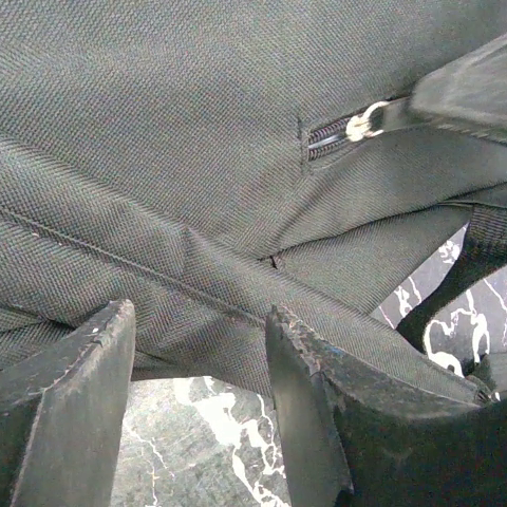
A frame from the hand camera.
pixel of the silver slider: 368,119
